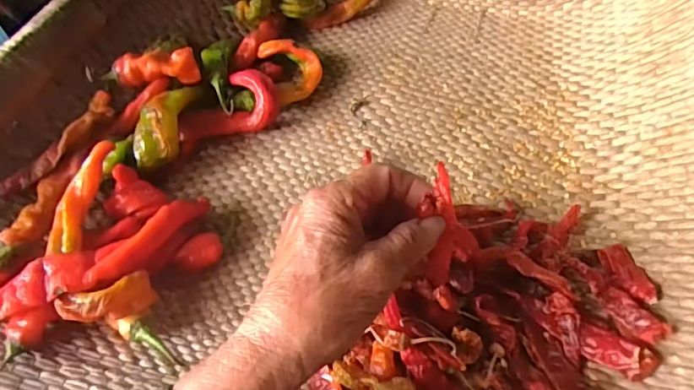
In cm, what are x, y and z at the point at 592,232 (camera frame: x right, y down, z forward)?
(19.6, 3.0, 40.8)

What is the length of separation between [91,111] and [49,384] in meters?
0.220

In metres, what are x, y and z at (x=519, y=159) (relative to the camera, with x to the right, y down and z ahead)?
(0.156, -0.032, 0.461)

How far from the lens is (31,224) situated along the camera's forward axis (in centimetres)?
36.7

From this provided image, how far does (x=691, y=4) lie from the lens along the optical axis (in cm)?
47.0

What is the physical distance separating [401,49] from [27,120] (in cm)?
36.6

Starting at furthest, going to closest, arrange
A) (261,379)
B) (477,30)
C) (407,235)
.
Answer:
1. (477,30)
2. (407,235)
3. (261,379)

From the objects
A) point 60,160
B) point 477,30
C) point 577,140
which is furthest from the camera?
point 477,30

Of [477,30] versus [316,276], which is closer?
[316,276]

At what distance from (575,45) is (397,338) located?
1.341ft

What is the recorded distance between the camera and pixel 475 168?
0.451 meters

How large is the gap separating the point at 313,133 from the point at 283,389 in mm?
297

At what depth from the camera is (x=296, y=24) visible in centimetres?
57.4

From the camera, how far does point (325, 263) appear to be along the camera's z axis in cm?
23.2

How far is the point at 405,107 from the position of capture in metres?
0.498

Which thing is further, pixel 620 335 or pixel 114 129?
pixel 114 129

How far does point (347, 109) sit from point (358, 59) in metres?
0.080

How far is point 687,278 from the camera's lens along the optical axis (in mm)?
349

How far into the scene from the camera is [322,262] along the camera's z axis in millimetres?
232

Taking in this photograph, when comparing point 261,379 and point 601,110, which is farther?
point 601,110

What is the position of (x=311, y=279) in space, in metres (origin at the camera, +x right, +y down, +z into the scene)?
(-0.016, 0.038, 0.229)

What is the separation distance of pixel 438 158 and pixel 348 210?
232 mm

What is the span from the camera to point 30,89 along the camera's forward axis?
0.412m
